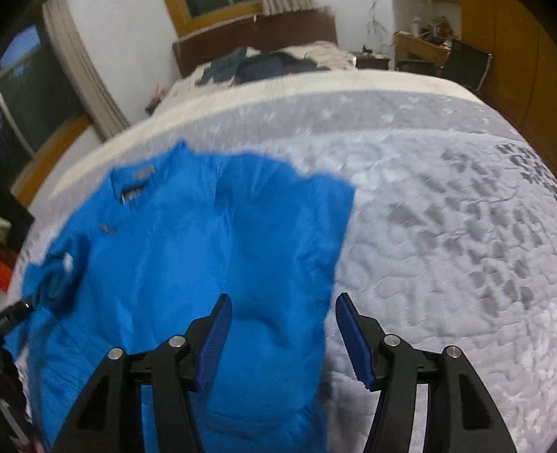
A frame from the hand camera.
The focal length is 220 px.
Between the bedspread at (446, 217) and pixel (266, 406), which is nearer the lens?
pixel (266, 406)

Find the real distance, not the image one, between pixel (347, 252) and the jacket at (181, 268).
approximately 124 mm

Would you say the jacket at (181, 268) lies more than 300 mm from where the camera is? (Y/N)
N

